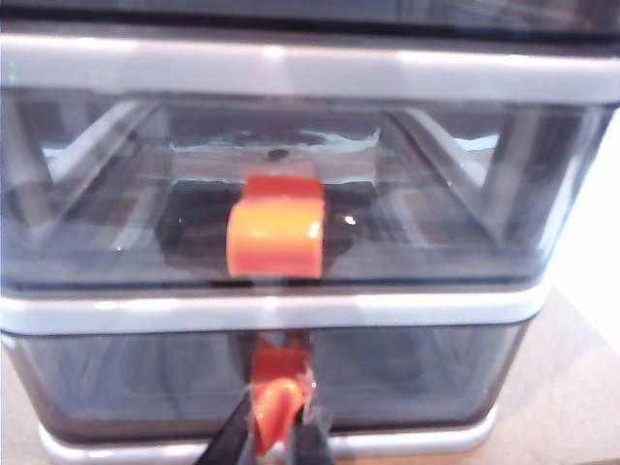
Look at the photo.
checking depth order, point (x=199, y=139) or point (x=567, y=418) nearer the camera? Return JSON.

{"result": "point (x=199, y=139)"}

Tell me the distance from the viewpoint to point (x=574, y=368). (Unit: inches) No need to be exact. Return JSON.

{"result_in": 6}

I want to know how far point (x=222, y=256) is from the camera. (Unit: inches) No need to be exact. Return JSON.

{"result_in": 4}

